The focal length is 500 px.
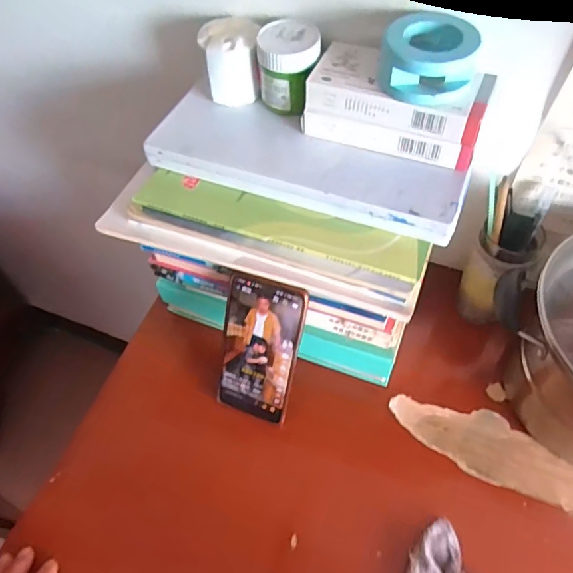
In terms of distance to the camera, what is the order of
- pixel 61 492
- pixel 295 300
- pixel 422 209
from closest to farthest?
pixel 422 209, pixel 295 300, pixel 61 492

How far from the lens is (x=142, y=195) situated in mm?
448

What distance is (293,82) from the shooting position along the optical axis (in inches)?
17.56

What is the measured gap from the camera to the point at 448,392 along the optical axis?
69.8cm

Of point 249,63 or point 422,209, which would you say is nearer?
point 422,209

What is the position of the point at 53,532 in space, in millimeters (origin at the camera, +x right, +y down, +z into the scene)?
(-224, 236, 481)

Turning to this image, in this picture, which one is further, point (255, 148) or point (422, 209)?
point (255, 148)

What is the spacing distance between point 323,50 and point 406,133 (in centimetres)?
10.9

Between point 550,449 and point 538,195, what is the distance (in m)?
0.256

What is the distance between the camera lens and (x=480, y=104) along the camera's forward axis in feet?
1.271

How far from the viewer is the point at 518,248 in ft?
1.644

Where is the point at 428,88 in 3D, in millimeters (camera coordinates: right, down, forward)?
(112, -156, 394)

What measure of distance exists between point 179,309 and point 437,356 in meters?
0.363

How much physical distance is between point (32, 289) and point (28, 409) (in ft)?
1.259

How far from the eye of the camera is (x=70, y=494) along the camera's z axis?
0.499 meters

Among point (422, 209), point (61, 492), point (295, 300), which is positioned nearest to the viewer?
point (422, 209)

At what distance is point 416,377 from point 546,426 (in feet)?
0.744

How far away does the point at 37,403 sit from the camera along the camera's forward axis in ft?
5.177

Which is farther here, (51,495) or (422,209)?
(51,495)

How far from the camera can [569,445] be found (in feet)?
1.662

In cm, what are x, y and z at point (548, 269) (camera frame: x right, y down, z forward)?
(23.4, -1.6, 44.9)

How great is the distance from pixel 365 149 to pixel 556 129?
0.559 ft

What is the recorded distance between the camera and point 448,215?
0.393m
